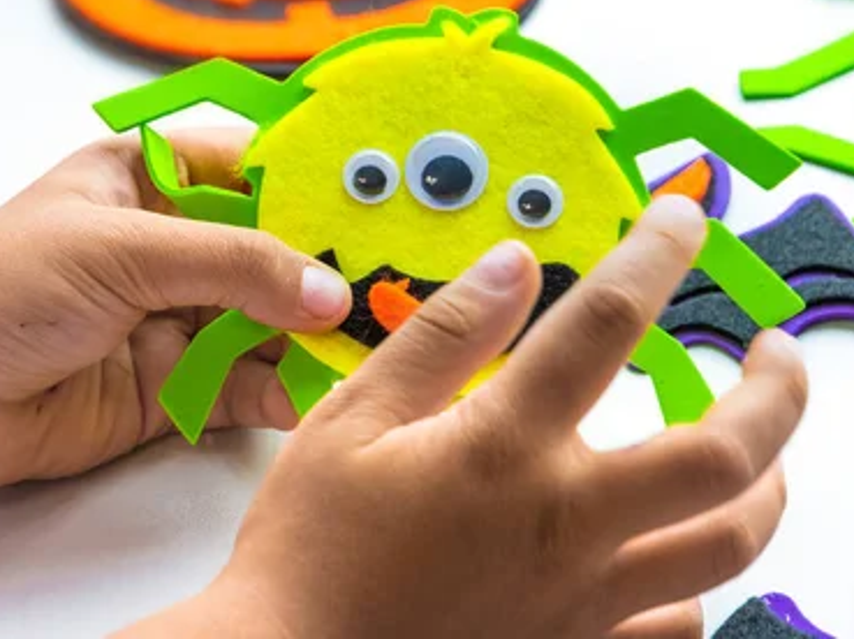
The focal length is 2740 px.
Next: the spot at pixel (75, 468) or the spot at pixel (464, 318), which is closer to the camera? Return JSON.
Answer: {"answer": "spot at pixel (464, 318)"}
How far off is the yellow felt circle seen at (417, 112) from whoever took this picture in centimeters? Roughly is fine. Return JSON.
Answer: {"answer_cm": 46}
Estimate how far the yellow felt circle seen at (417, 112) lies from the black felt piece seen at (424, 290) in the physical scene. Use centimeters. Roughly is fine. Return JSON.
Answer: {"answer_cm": 3}
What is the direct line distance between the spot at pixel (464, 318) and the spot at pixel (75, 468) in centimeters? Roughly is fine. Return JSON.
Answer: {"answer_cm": 10}
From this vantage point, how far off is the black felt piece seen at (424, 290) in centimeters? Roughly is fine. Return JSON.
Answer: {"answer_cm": 46}
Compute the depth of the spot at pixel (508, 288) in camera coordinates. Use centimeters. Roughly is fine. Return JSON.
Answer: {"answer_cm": 42}
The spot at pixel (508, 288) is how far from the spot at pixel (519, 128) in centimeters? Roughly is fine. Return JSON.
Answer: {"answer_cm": 5}
